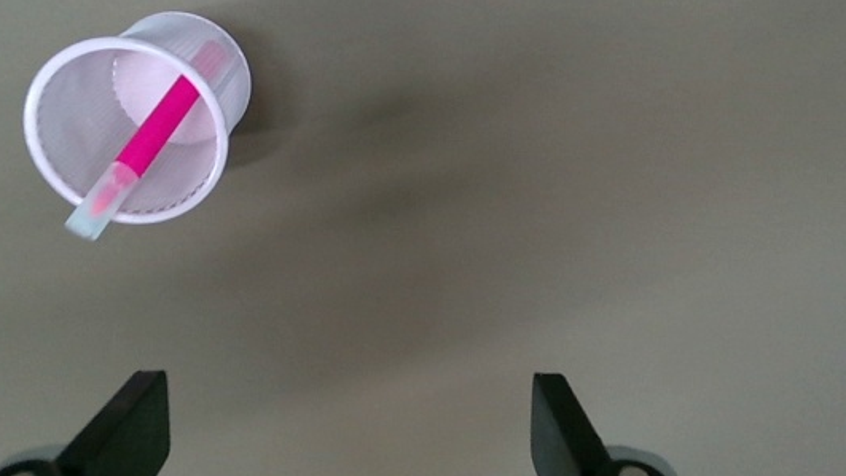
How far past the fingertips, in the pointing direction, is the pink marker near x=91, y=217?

The pink marker near x=91, y=217 is 4.7 in ahead.

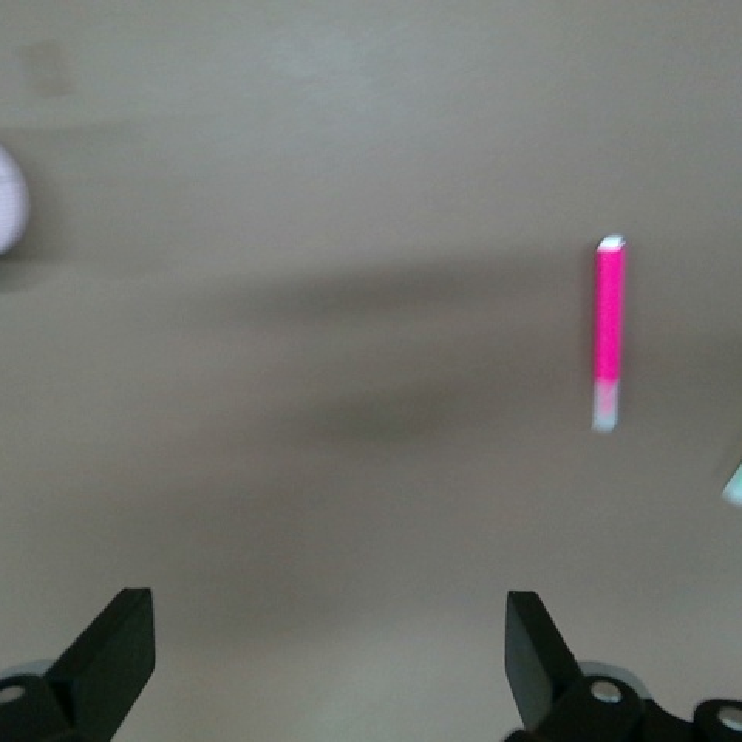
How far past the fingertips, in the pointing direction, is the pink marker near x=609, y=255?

The pink marker near x=609, y=255 is 8.9 in ahead.

